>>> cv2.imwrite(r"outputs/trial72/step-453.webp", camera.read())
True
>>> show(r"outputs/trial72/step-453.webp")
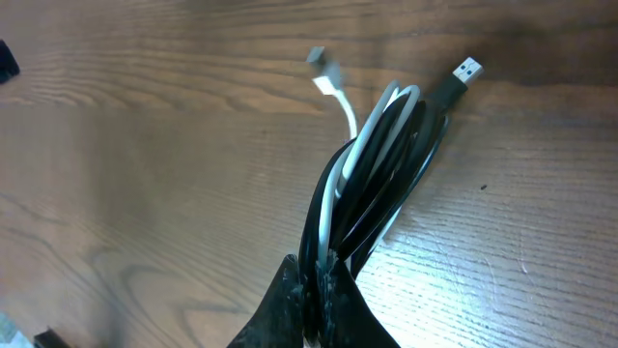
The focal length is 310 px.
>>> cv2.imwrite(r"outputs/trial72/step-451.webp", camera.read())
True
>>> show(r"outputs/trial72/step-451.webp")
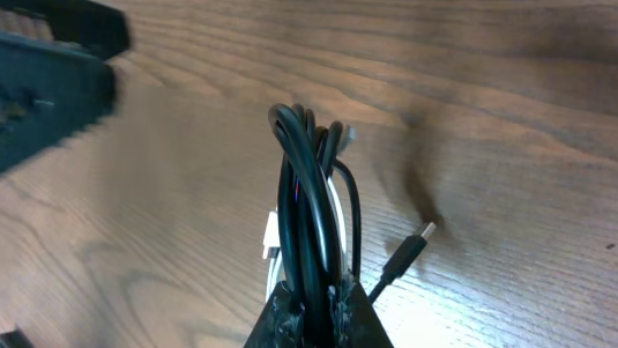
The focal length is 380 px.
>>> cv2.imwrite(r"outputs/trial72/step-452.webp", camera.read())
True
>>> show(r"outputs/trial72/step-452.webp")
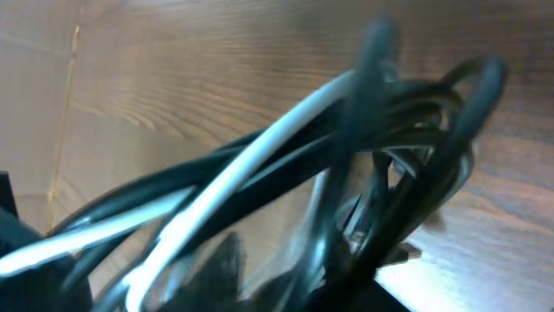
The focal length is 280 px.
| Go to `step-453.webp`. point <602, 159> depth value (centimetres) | 15 |
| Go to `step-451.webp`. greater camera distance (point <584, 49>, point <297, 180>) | point <584, 49> |
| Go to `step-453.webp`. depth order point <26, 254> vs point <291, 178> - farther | point <26, 254> |
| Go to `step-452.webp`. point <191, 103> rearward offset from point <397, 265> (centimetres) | 18 |
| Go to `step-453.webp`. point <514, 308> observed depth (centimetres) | 18 |
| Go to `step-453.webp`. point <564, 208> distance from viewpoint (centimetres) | 16 |
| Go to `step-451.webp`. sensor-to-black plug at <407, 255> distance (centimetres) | 23 |
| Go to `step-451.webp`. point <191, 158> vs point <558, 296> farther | point <191, 158> |
